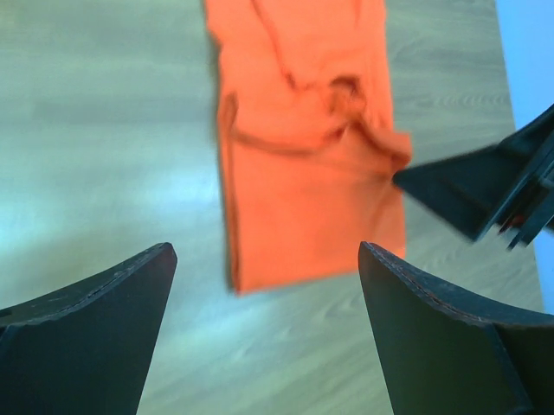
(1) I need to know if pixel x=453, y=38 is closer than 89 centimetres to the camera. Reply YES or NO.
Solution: YES.
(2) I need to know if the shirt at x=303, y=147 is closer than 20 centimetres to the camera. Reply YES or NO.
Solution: NO.
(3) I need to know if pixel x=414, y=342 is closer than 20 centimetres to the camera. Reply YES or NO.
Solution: YES.
